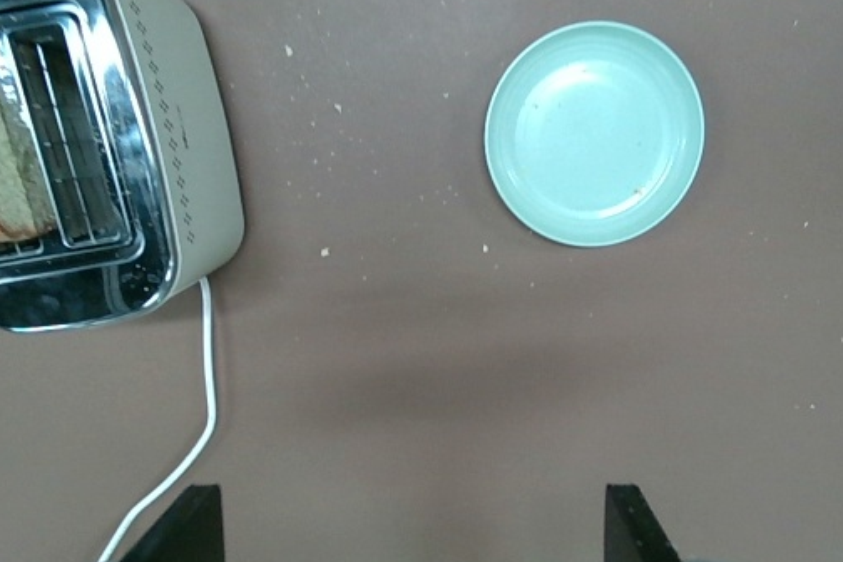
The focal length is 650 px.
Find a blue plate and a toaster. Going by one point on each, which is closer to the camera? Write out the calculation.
Blue plate: pixel (594, 127), depth: about 59.1 cm
Toaster: pixel (96, 54), depth: about 39.9 cm
Comparison: 39.9 < 59.1
Closer: toaster
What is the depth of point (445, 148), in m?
0.596
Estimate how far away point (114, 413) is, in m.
0.635
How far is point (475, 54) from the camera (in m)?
0.580
